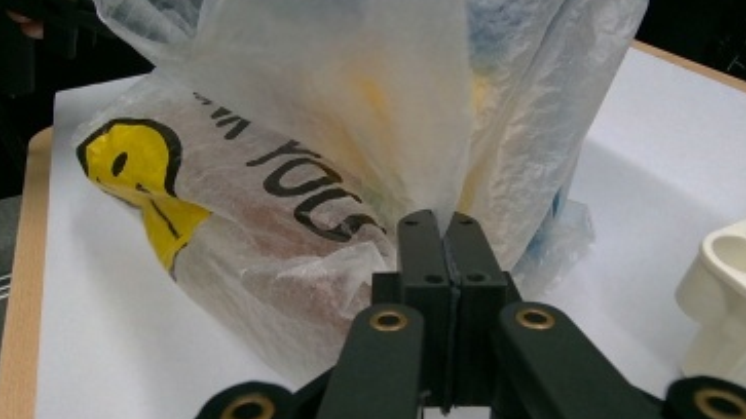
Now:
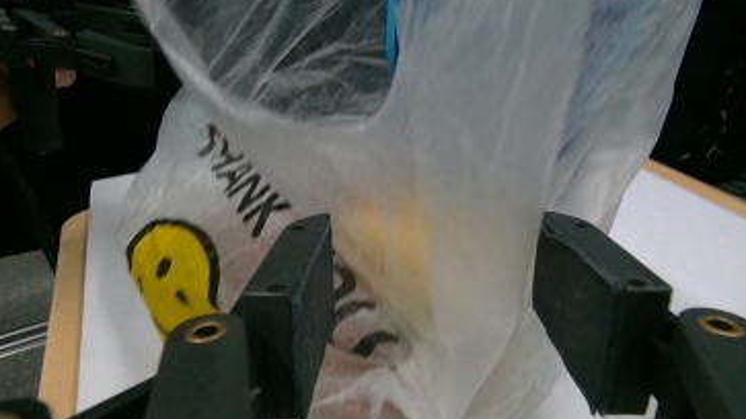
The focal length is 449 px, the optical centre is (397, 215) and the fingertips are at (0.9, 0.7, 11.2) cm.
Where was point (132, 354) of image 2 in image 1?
[100, 258]
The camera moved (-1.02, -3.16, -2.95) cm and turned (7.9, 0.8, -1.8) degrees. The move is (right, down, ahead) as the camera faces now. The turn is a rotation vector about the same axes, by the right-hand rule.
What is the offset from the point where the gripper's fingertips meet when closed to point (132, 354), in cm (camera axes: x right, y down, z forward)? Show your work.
Match in image 1: (100, 258)
Lens distortion: small
With the camera's turn undone = (100, 258) rotated by (-7.9, -0.8, 1.8) degrees = (82, 313)
Disparity in x = 82 − 132 = -50 px
Pixels from centre = 82 − 397 = -315 px
Depth = (focal length × move right − pixels from centre × move ahead) / disparity = (449 × (-1.02) − (-315) × (-2.95)) / (-50) = (-457.98 − 929.25) / (-50) = -1387.23 / (-50) = 27.7 cm
Right of the camera ≈ -16.5 cm
Down from the camera ≈ 8.7 cm
Offset = (right, down, depth) − fingertips = (-16.5, 8.7, 27.7) − (0.9, 0.7, 11.2) = (-17.4, 8.0, 16.5) cm
Between the fingers? no
